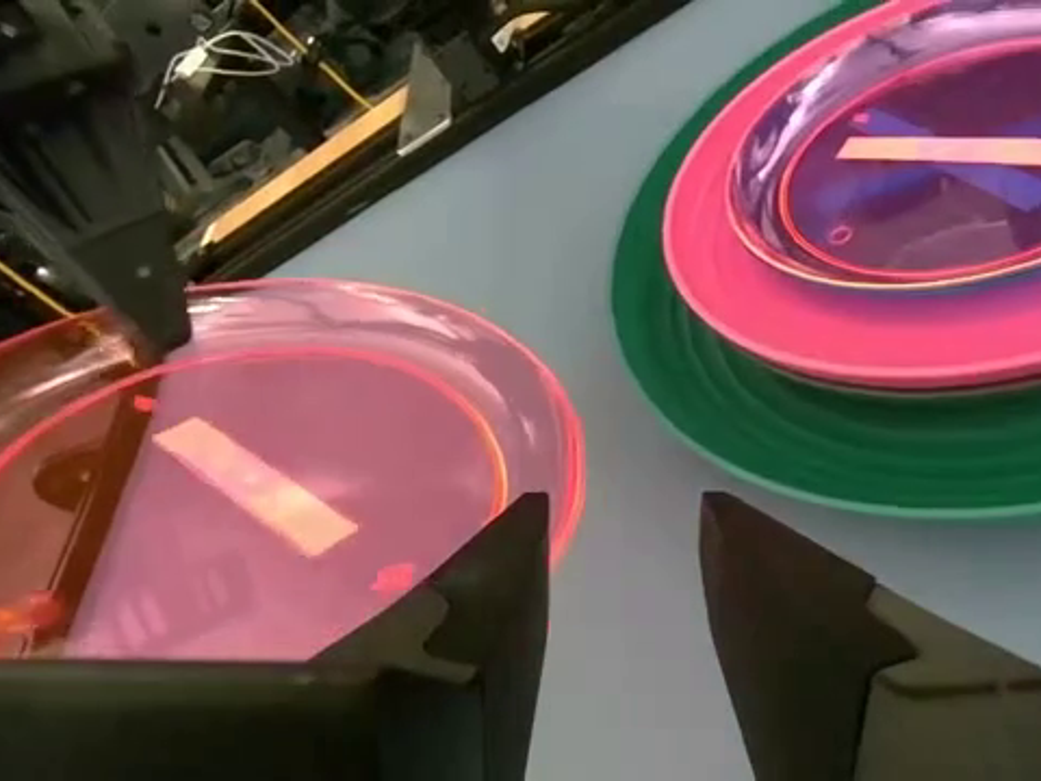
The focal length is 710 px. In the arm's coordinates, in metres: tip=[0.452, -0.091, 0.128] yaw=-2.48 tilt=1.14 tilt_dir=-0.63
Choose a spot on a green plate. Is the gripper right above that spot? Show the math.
Green plate: at (898, 443)
Going straight down, the gripper lands at: (831, 726)
Gap right in the picture ≈ 0.041 m
Gap up in the picture ≈ 0.069 m
Picture right, in the arm's axes = (cos(yaw), sin(yaw)) = (cos(-2.48), sin(-2.48)) = (-0.789, -0.614)
Picture up, in the arm's axes = (-sin(yaw), cos(yaw)) = (0.614, -0.789)
Move = gap right × picture right + gap up × picture up = 0.041 × (-0.789, -0.614) + 0.069 × (0.614, -0.789) = (0.010, -0.080) m
Goal = tip + move = (0.452, -0.091) + (0.010, -0.080) = (0.462, -0.171) m
Length of the move = √(0.010² + (-0.080)²) = 0.081 m
Lined up (within 0.02 m)? 0.081 ≥ 0.02, so no
